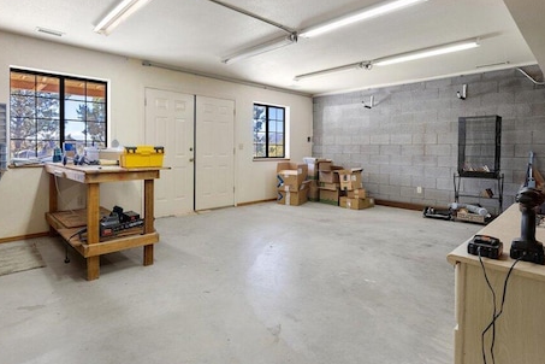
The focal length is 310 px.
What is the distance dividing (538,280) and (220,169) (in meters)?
5.14

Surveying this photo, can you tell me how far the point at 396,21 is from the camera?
3.42 m

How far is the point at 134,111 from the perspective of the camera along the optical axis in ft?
14.7

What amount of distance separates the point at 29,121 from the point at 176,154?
215 cm

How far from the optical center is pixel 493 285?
1.25 metres

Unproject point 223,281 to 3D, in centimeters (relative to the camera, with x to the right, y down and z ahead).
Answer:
(-45, 85, 268)

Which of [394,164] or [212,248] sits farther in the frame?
[394,164]

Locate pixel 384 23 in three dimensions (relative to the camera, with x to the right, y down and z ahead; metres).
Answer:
(1.20, -1.75, 3.48)

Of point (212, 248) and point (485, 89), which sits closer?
point (212, 248)

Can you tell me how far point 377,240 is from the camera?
418cm

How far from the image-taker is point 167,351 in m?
1.74

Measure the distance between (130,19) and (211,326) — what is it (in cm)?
311

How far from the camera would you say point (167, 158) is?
5.00 m

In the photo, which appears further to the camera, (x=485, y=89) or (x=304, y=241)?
(x=485, y=89)

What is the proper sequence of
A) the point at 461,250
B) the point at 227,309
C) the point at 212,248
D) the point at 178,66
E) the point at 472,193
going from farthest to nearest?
the point at 472,193
the point at 178,66
the point at 212,248
the point at 227,309
the point at 461,250

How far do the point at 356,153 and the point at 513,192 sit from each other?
270 centimetres

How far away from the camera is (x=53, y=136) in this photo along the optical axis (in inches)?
151

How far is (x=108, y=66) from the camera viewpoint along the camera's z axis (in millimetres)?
4174

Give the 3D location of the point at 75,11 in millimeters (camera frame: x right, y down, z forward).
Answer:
(-2016, -1738, 2827)

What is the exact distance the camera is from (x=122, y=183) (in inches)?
176

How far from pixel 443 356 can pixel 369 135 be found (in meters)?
5.56

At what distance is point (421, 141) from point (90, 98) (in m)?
5.93

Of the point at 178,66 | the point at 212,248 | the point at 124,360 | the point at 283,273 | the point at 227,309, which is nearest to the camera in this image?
the point at 124,360
